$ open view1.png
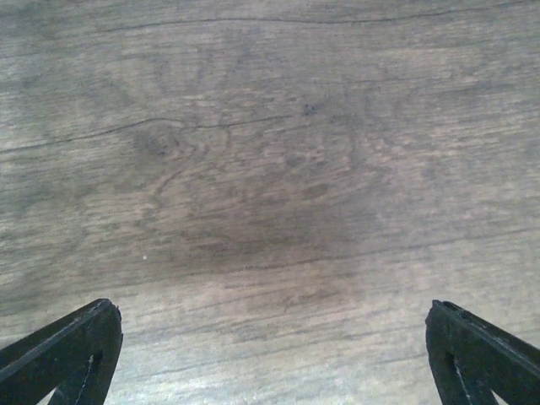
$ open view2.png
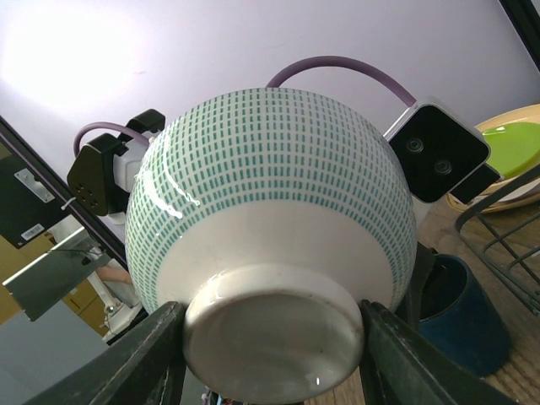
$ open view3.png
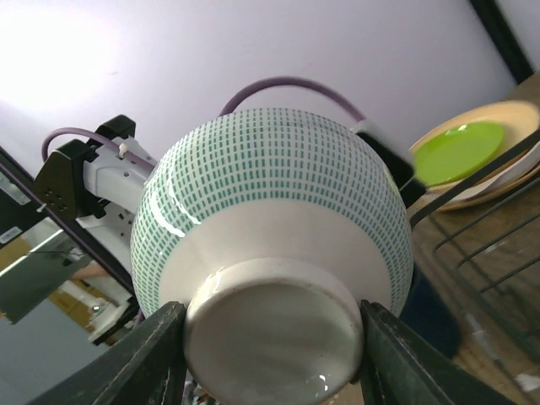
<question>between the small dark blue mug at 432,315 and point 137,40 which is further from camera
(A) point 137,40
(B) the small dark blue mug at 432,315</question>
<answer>A</answer>
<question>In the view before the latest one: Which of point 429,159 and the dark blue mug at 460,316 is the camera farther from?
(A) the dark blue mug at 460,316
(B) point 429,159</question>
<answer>A</answer>
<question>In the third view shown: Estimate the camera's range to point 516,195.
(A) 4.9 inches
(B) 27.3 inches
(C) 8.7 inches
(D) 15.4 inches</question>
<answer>D</answer>
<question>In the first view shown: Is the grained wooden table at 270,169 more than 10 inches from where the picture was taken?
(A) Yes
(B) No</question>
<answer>B</answer>
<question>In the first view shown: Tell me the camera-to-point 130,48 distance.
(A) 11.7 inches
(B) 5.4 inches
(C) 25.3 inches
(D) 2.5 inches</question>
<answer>B</answer>
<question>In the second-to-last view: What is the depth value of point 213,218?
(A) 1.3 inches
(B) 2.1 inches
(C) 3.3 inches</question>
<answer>C</answer>
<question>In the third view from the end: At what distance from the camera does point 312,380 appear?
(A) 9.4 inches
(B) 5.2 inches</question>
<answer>B</answer>
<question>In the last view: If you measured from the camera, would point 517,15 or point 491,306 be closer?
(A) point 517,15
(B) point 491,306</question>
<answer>B</answer>
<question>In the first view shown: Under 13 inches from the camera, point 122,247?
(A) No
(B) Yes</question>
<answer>B</answer>
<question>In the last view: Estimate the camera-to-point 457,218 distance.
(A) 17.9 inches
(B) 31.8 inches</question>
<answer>A</answer>
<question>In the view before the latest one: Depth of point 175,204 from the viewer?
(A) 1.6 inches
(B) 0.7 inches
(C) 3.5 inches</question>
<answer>C</answer>
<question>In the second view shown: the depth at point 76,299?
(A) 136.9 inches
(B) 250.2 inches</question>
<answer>A</answer>
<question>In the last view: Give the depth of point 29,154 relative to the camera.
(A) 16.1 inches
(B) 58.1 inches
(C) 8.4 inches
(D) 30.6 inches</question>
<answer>D</answer>
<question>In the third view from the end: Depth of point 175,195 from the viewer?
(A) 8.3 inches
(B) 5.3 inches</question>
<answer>B</answer>
